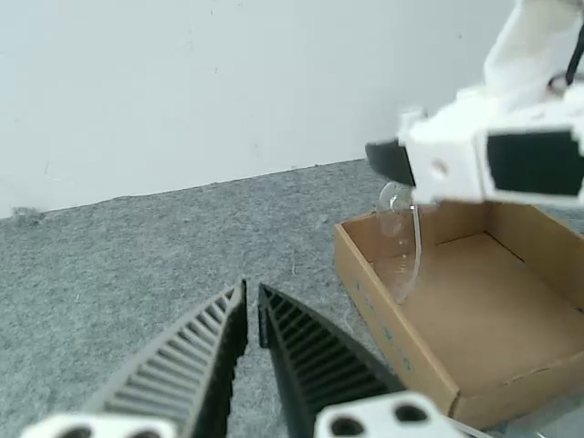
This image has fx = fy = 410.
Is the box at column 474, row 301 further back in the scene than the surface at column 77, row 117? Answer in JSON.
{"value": false}
